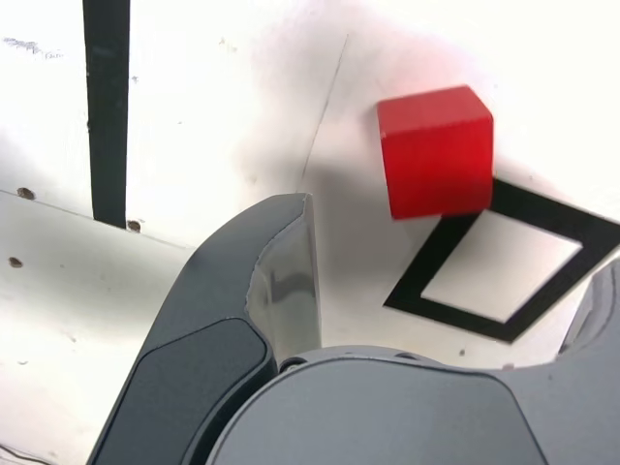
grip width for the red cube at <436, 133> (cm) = 4.0
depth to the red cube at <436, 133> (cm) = 13.8
